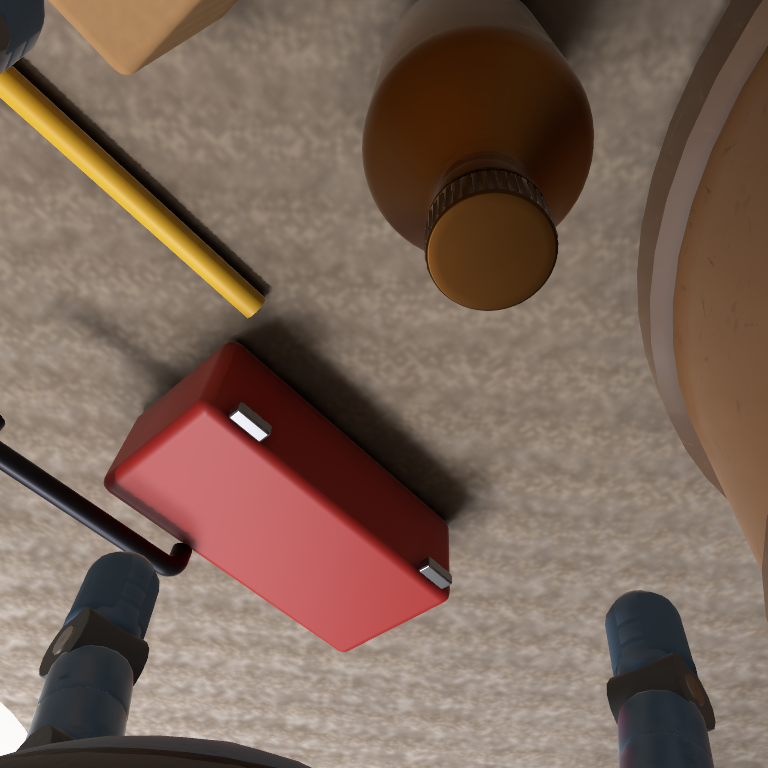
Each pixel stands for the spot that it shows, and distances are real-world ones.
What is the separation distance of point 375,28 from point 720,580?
1.901ft

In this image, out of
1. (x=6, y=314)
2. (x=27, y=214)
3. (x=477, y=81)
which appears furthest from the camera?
(x=6, y=314)

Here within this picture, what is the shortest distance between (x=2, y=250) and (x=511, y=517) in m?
0.473

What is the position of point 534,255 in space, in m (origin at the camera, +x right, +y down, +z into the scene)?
(0.047, -0.040, 0.224)

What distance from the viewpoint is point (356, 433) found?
606mm

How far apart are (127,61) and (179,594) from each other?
0.584 m

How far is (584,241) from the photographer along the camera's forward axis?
1.624 ft

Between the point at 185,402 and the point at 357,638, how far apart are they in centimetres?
26.5

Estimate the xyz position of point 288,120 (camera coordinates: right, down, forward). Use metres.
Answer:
(-0.062, -0.170, 0.459)

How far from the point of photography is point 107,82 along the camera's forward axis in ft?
1.485

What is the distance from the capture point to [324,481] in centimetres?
53.8

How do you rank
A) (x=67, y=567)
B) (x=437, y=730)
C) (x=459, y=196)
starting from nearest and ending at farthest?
(x=459, y=196)
(x=67, y=567)
(x=437, y=730)

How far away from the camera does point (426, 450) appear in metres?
0.612

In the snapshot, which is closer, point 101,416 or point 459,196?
point 459,196

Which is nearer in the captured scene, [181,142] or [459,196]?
[459,196]

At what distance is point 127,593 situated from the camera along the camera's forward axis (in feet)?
0.659

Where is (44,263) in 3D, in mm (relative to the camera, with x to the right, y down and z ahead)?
(-253, -90, 530)

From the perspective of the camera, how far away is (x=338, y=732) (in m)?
0.884

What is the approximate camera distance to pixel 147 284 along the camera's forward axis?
535 millimetres

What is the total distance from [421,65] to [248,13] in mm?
201

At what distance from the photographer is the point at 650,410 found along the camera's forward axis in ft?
1.884

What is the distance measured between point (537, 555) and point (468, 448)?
0.149 metres
